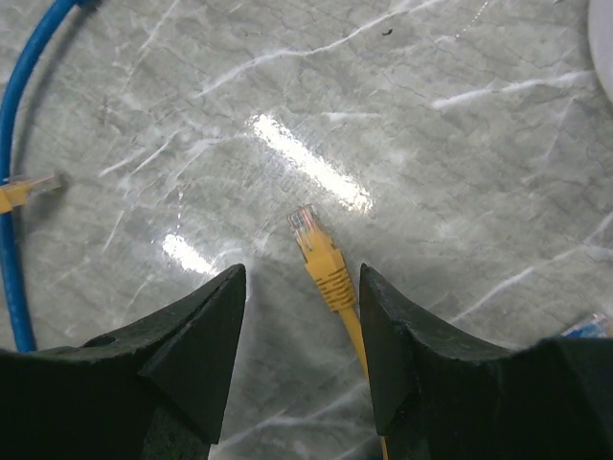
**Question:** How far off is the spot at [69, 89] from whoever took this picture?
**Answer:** 6.7 in.

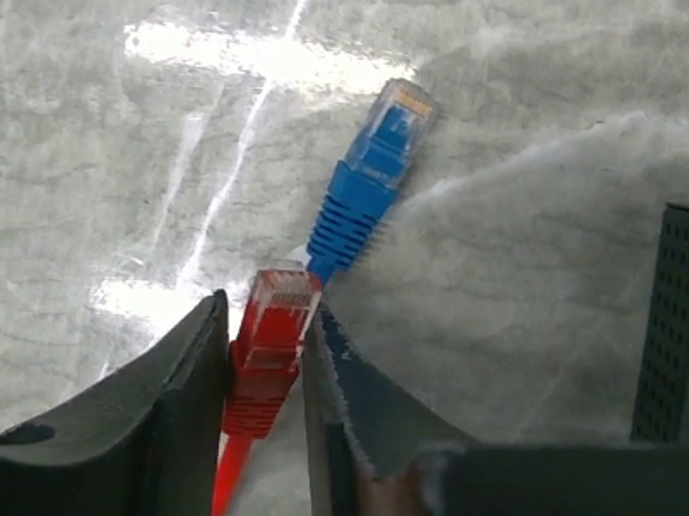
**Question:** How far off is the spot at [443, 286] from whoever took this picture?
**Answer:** 6.3 in.

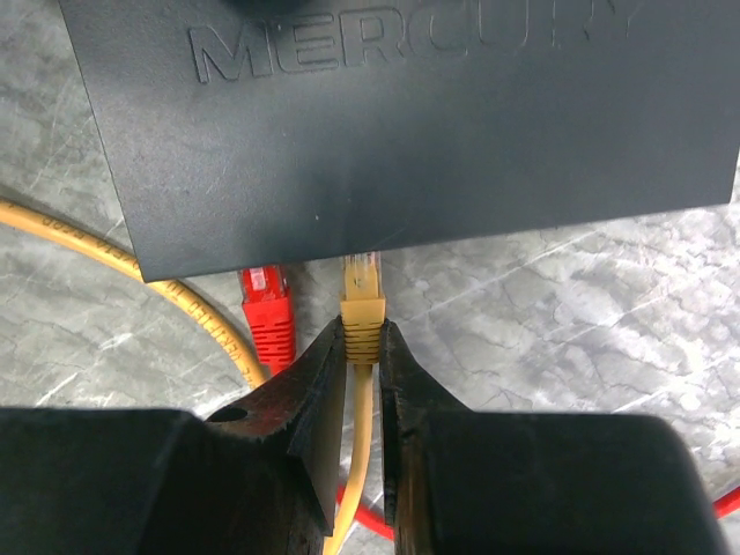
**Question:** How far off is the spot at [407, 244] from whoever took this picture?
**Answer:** 4.7 in.

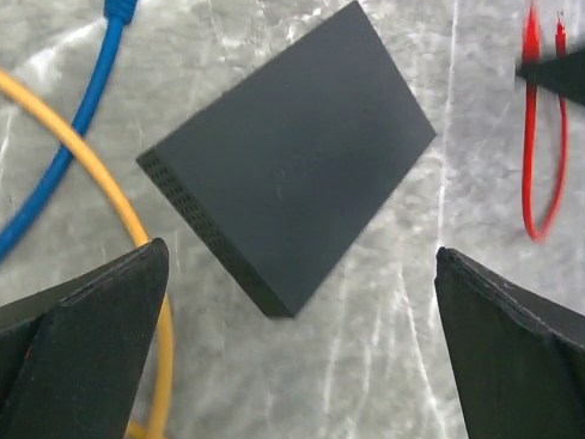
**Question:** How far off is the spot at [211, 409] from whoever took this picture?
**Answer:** 8.6 in.

